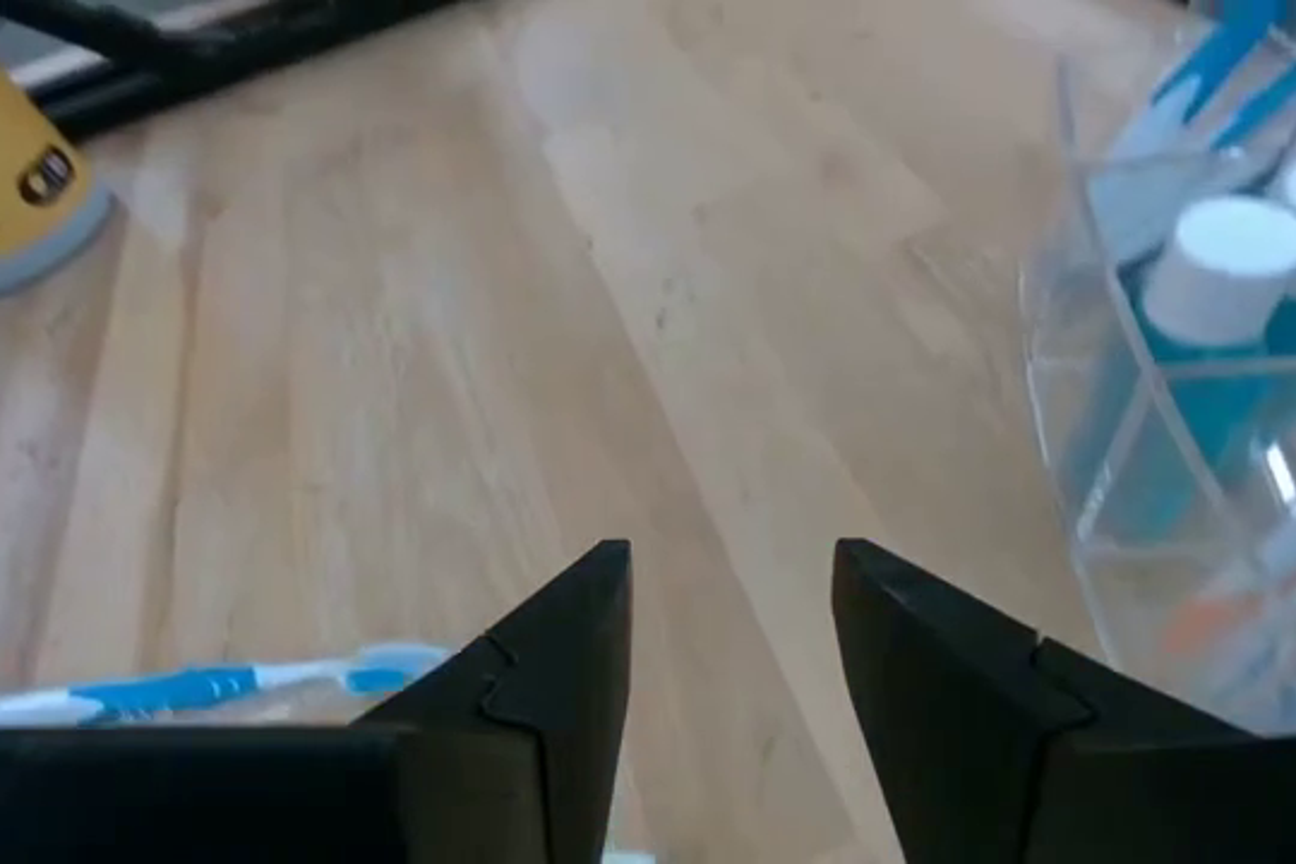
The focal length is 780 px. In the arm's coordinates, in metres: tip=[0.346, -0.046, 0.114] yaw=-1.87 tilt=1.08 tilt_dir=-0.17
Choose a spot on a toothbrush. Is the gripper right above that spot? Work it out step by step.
Toothbrush: at (102, 704)
Where the gripper would land: (805, 795)
Offset right in the image ~ -0.222 m
Offset up in the image ~ 0.037 m
Image right, in the arm's axes = (cos(yaw), sin(yaw)) = (cos(-1.87), sin(-1.87)) = (-0.295, -0.956)
Image up, in the arm's axes = (-sin(yaw), cos(yaw)) = (0.956, -0.295)
Move = offset right * image right + offset up * image up = -0.222 * (-0.295, -0.956) + 0.037 * (0.956, -0.295) = (0.101, 0.201) m
New position = tip + move = (0.346, -0.046) + (0.101, 0.201) = (0.447, 0.155) m
Distance to move = sqrt(0.101**2 + 0.201**2) = 0.225 m
Lined up (within 0.02 m)? 0.225 >= 0.02, so no
